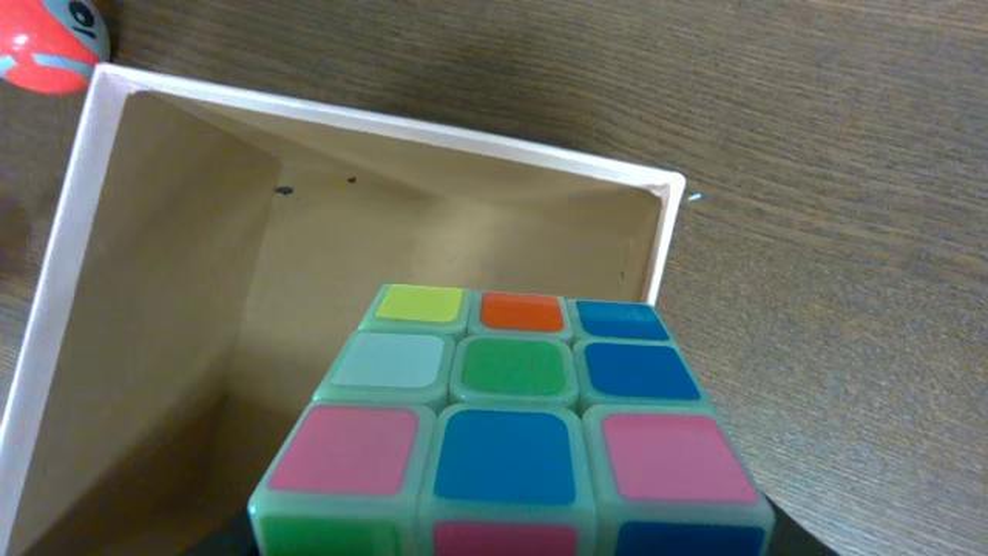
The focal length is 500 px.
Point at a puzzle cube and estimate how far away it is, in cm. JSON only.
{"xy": [331, 508], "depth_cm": 5.7}
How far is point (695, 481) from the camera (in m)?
0.06
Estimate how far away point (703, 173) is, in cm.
22.6
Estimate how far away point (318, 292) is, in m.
0.25
